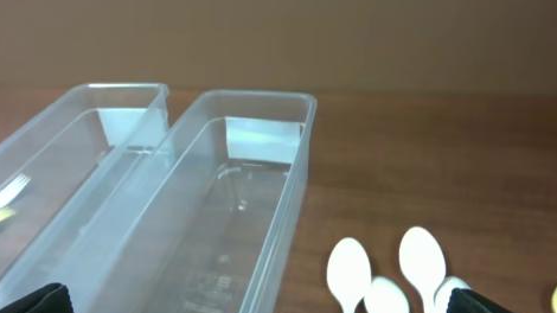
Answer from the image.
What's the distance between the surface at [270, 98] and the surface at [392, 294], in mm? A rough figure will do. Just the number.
230
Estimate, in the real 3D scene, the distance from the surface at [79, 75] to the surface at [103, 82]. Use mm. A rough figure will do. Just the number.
48
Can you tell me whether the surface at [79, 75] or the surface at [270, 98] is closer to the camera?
surface at [270, 98]
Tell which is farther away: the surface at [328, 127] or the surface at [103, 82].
surface at [103, 82]
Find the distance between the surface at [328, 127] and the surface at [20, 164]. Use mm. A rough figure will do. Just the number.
386
